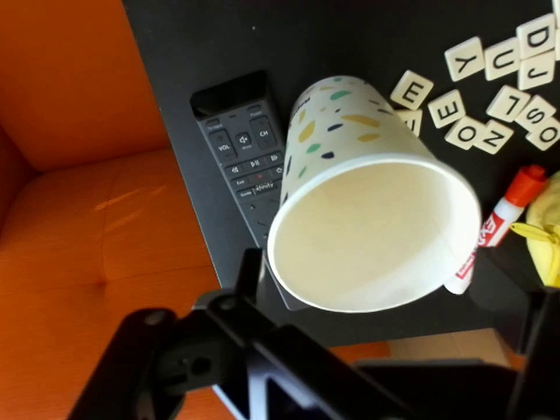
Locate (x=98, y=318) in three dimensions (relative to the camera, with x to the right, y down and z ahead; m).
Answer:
(-0.261, 0.157, 0.625)

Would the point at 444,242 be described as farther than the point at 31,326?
No

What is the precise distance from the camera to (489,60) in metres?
0.241

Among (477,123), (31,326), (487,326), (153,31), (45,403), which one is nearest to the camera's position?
(153,31)

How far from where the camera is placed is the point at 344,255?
215mm

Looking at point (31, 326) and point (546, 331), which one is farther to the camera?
point (31, 326)

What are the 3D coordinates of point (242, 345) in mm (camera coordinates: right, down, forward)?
(-9, 32, 101)

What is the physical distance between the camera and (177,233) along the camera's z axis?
655mm

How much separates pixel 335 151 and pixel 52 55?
65.3cm

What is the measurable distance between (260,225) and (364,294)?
98 mm

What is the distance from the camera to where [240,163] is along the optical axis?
0.258 metres

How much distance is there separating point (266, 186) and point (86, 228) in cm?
52.1

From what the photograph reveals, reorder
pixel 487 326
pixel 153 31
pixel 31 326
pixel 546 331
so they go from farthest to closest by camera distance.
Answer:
pixel 31 326 → pixel 487 326 → pixel 153 31 → pixel 546 331

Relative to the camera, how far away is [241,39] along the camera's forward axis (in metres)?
0.232

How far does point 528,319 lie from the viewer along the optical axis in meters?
0.123

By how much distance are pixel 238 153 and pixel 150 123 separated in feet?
1.771

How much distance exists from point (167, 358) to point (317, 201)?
14.4cm

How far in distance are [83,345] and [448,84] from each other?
588mm

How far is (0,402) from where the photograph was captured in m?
0.602

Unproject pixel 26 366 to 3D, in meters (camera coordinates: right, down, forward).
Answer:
(-0.358, 0.221, 0.615)

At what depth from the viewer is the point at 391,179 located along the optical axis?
238mm

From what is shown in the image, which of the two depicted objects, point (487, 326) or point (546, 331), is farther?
point (487, 326)

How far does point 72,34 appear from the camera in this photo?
642mm
